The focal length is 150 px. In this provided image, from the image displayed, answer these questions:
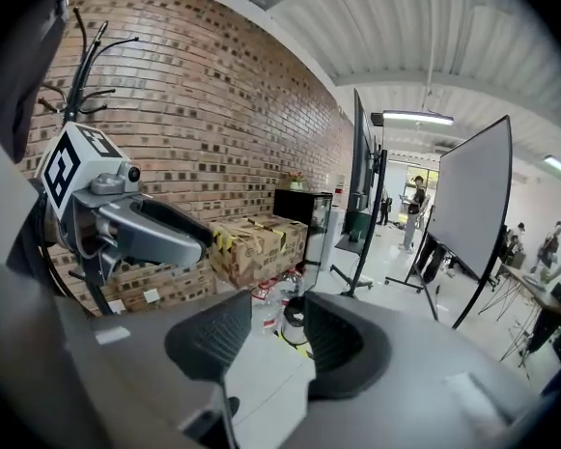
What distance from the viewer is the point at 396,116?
67.81 inches

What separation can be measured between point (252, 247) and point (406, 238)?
3.54 metres

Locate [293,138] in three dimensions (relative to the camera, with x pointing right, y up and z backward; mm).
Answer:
(126, 836, -1296)

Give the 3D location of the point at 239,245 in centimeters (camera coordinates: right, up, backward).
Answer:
(-19.0, -10.0, -66.7)

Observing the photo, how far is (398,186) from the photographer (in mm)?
4189

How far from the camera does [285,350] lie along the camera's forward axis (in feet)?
2.86

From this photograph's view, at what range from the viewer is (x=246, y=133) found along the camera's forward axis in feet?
3.04

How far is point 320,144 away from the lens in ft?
5.54

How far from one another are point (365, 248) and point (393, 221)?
4.54 m

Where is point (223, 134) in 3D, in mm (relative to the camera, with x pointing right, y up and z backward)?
(-363, 575, -808)

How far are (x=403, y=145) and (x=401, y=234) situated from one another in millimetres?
2690

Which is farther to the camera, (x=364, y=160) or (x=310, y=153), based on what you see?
(x=310, y=153)

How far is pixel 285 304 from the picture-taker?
1.07 meters

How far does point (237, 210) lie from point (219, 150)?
44.8 centimetres

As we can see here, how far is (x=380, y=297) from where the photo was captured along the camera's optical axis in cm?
139.4

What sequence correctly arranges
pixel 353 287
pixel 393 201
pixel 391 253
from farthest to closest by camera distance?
pixel 393 201 > pixel 391 253 > pixel 353 287

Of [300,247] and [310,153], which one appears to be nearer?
[300,247]

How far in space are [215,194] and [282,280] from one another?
0.75m

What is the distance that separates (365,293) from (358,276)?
1.450 ft

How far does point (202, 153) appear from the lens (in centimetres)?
75.1

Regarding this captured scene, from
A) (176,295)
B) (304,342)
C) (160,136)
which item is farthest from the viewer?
(304,342)

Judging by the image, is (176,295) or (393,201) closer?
(176,295)

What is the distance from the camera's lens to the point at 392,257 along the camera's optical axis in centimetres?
234.9
